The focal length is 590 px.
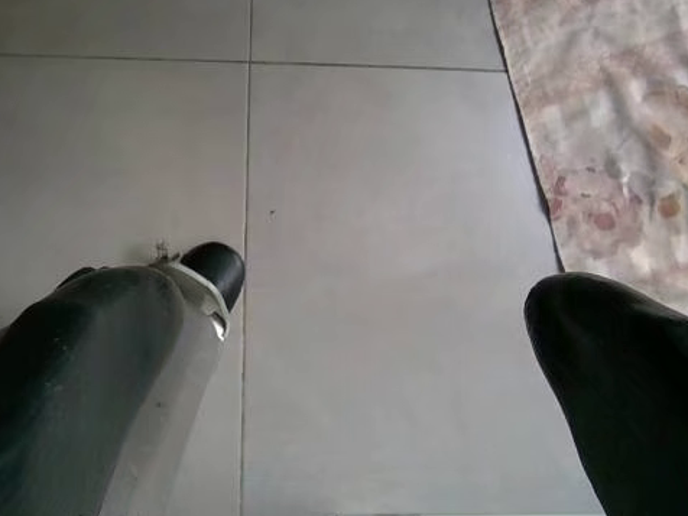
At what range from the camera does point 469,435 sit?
682 millimetres

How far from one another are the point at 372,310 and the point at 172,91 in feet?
1.084

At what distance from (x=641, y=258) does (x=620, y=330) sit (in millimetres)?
692

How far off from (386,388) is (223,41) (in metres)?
0.430

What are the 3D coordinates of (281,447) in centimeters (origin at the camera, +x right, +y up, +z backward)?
(-7.1, -21.1, -65.8)

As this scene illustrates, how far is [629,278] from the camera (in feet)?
2.303

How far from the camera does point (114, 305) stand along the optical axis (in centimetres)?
7.8

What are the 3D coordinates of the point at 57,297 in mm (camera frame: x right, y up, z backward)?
(-38, -5, -74)

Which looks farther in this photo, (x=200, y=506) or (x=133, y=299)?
(x=200, y=506)

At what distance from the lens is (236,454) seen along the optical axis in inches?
25.71

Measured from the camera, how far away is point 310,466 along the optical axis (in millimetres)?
663

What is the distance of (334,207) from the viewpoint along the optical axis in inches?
25.81

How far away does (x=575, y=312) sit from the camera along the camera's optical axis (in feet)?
0.302

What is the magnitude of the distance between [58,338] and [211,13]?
64.3cm

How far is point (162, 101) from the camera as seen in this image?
2.063 feet

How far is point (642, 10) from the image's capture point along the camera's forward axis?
0.695 meters

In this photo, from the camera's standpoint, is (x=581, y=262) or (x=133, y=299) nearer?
(x=133, y=299)

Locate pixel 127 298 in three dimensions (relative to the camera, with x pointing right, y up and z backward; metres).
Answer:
(-0.031, -0.006, -0.083)

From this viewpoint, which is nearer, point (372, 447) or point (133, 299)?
point (133, 299)

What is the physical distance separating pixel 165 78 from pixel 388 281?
0.336m

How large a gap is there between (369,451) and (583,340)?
24.26 inches
